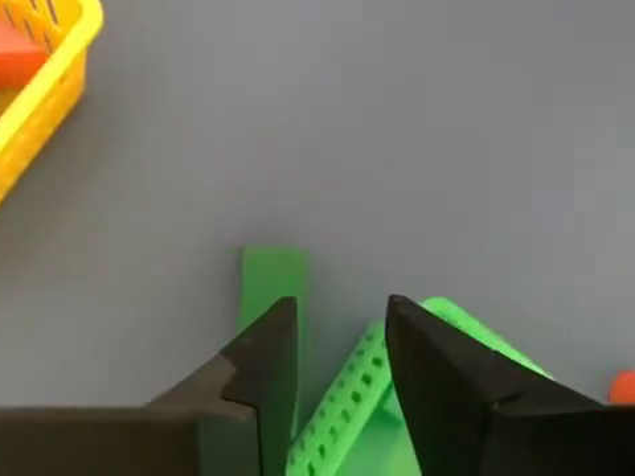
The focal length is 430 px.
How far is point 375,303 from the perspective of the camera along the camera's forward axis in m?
0.198

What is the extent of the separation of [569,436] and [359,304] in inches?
6.06

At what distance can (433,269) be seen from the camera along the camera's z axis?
0.208 meters

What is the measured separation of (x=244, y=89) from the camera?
0.597 ft

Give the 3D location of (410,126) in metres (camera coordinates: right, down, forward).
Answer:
(0.044, -0.053, 0.207)

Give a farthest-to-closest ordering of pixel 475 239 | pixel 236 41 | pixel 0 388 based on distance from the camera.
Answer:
pixel 475 239 → pixel 236 41 → pixel 0 388

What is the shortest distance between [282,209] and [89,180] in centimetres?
7.7

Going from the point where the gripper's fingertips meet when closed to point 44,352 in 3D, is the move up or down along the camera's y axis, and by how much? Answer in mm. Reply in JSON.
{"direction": "down", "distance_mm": 23}

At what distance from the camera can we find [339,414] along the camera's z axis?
142mm

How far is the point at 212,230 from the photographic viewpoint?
0.176 meters

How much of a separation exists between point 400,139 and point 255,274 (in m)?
0.095

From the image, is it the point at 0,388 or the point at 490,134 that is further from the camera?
the point at 490,134

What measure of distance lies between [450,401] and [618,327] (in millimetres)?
231

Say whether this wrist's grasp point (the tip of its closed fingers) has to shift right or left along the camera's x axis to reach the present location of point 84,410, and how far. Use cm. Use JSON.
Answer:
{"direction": "left", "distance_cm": 2.6}

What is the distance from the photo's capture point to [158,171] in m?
0.170

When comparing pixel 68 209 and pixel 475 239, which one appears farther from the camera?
pixel 475 239

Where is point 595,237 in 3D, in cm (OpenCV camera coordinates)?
(15.4, 0.0, 24.1)

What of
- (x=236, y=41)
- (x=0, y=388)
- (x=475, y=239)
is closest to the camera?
(x=0, y=388)

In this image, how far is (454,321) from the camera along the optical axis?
0.149 meters

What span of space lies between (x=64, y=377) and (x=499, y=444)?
0.159 metres

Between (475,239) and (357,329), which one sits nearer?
(357,329)

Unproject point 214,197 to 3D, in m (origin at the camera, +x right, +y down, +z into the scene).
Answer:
(-0.043, -0.017, 0.177)

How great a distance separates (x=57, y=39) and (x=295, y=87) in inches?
3.64

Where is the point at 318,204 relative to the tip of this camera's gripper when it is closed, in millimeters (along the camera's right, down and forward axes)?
(-6, -35, 81)

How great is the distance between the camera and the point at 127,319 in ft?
0.539

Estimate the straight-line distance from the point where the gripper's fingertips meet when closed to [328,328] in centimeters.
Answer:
8.3

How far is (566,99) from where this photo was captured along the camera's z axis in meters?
0.238
